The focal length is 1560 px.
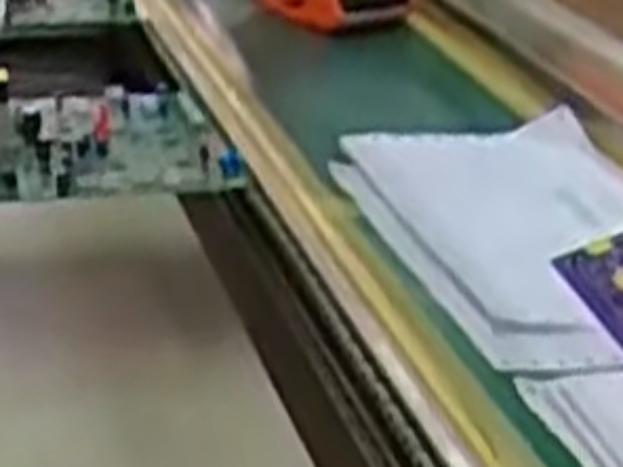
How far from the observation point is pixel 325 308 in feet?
2.369

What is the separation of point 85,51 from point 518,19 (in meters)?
0.529

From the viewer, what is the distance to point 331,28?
43.22 inches

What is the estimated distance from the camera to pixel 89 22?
130.8 centimetres

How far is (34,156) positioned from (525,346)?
35.3cm

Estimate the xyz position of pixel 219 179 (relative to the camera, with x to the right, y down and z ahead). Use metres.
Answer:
(-0.049, -0.029, 0.832)

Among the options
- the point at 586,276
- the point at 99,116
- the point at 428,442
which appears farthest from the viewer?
the point at 99,116

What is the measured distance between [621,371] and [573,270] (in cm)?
9.7

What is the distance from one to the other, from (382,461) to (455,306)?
7.0 cm

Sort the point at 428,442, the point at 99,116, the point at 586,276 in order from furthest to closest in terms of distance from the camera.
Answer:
1. the point at 99,116
2. the point at 586,276
3. the point at 428,442

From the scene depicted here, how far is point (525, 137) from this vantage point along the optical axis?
0.865 meters

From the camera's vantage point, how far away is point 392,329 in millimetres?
648

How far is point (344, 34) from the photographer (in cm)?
111.0

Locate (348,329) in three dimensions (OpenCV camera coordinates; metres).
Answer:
(0.016, 0.042, 0.687)

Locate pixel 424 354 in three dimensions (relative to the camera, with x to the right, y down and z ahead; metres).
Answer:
(0.045, 0.048, 0.621)

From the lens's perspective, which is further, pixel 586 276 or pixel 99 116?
pixel 99 116

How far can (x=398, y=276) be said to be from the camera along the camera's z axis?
2.232ft

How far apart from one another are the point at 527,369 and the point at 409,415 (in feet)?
0.165

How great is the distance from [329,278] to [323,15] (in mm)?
401

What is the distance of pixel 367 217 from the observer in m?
0.730

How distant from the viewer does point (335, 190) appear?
0.766 m

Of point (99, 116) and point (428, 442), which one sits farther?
point (99, 116)
